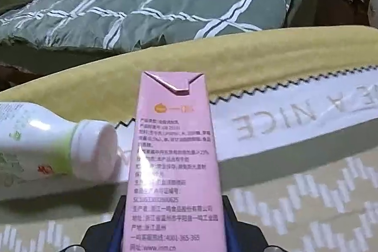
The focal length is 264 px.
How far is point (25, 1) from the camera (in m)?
1.333
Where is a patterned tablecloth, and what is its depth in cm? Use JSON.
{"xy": [346, 222], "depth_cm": 13.0}
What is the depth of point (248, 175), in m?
0.166
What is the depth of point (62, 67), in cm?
92.3
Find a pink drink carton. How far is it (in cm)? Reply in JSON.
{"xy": [171, 184], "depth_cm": 10.9}
